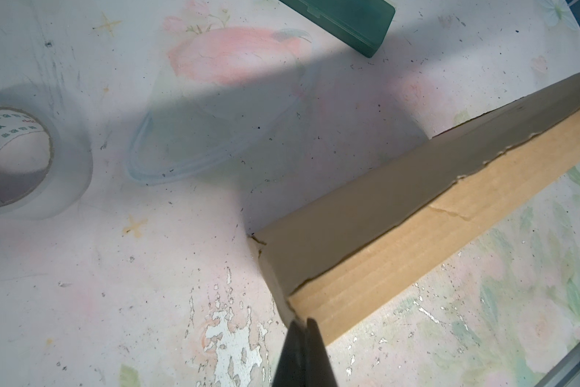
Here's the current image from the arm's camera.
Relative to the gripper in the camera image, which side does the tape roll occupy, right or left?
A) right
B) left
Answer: B)
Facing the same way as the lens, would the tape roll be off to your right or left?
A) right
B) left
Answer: B)
